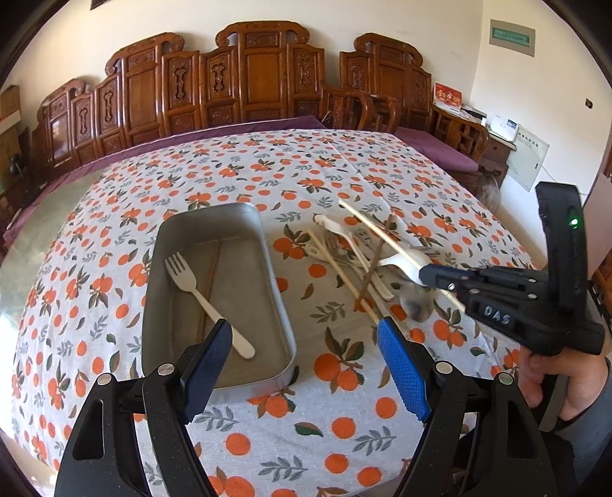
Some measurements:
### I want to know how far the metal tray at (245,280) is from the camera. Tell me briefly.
Around 25.9 centimetres.

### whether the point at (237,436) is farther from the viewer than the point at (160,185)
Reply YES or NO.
NO

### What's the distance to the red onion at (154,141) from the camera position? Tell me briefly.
I can't answer that: there isn't a red onion in the photo.

